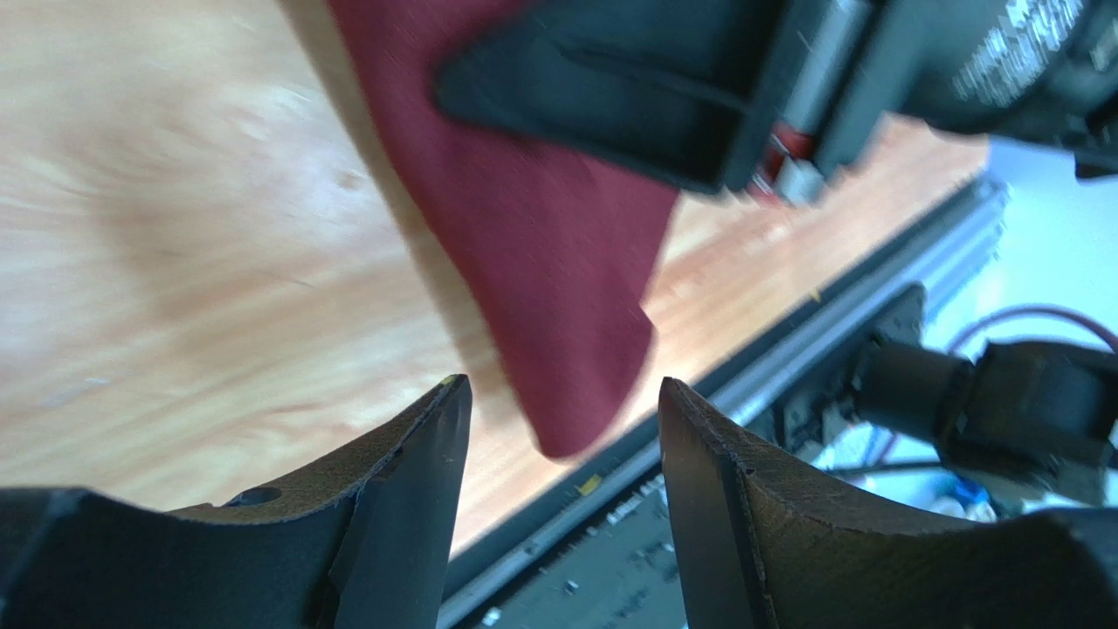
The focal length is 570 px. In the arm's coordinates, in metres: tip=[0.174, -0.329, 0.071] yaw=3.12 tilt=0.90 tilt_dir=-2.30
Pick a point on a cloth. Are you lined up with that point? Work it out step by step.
Cloth: at (545, 219)
Going straight down, the gripper lands at: (448, 339)
Gap right in the image ≈ 0.016 m
Gap up in the image ≈ 0.042 m
Image right, in the arm's axes = (cos(yaw), sin(yaw)) = (cos(3.12), sin(3.12)) = (-1.000, 0.022)
Image up, in the arm's axes = (-sin(yaw), cos(yaw)) = (-0.022, -1.000)
Move = gap right × image right + gap up × image up = 0.016 × (-1.000, 0.022) + 0.042 × (-0.022, -1.000) = (-0.017, -0.042) m
Goal = tip + move = (0.174, -0.329) + (-0.017, -0.042) = (0.157, -0.371) m
Distance to move = √((-0.017)² + (-0.042)²) = 0.045 m
Lined up (within 0.02 m)? 0.045 ≥ 0.02, so no
